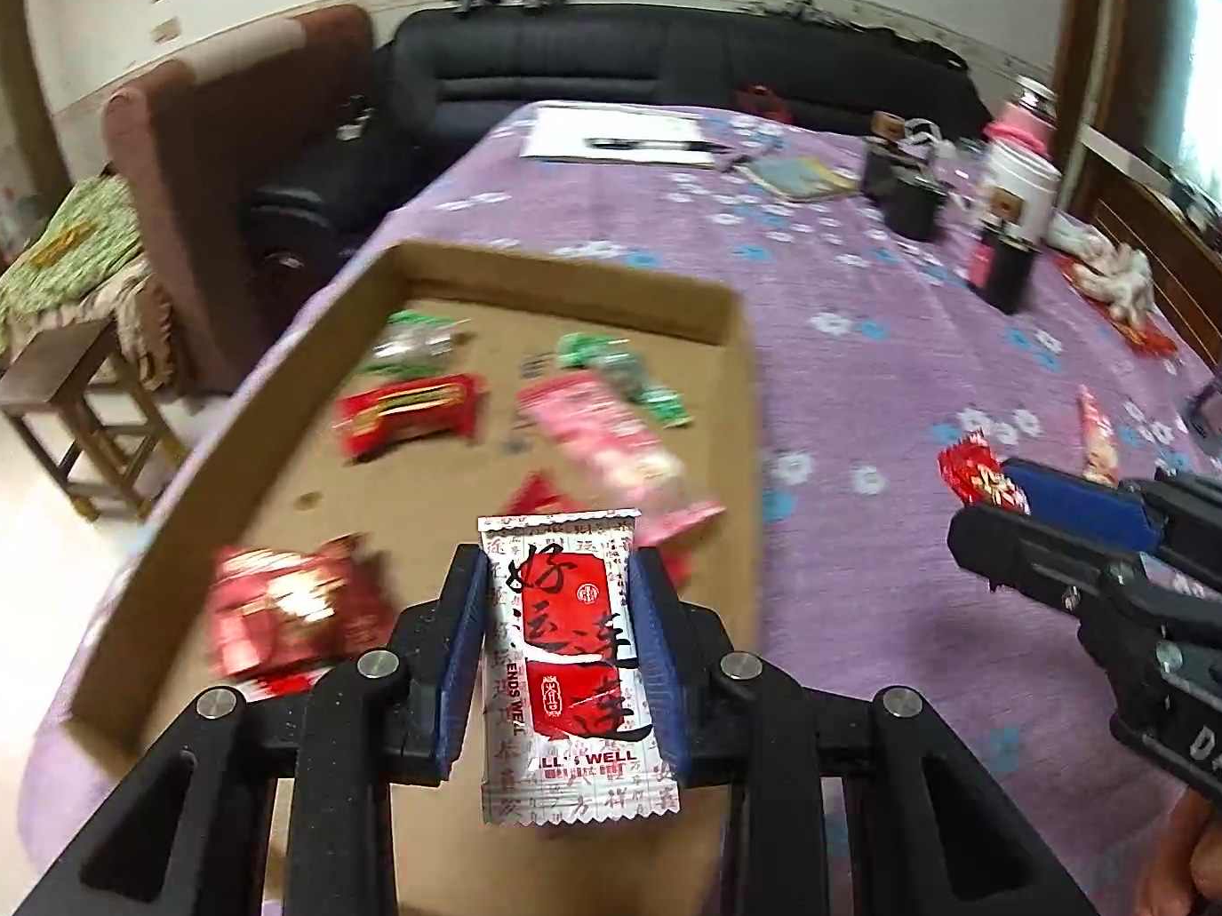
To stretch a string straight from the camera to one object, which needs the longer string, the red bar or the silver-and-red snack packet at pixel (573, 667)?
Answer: The red bar.
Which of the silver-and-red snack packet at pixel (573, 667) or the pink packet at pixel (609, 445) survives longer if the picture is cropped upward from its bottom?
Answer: The pink packet.
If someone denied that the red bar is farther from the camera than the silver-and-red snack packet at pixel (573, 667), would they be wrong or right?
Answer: Wrong.
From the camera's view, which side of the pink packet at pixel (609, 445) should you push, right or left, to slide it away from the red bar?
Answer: Left.
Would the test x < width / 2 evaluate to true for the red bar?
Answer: Yes.
